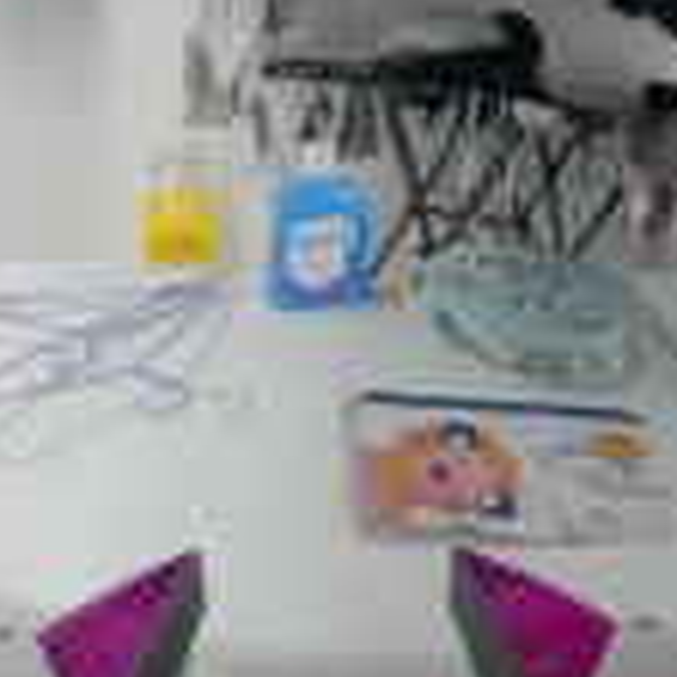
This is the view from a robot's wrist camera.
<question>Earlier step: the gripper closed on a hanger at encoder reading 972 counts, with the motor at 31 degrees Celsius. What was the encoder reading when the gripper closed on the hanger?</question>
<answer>The encoder reading was 972 counts.</answer>
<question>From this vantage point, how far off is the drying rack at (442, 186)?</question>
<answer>1.77 m</answer>
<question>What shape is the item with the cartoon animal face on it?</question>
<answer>It is roughly rectangular.</answer>
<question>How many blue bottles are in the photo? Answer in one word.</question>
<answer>One</answer>
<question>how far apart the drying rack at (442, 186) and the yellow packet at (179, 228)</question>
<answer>0.89 m</answer>
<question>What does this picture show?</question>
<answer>A gripper is over a white table holding laundry items such as hangers, a detergent bottle, a folded cloth item with a cartoon animal and a round pale container, with a dark rack behind.</answer>
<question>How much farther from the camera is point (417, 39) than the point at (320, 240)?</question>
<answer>0.58 m</answer>
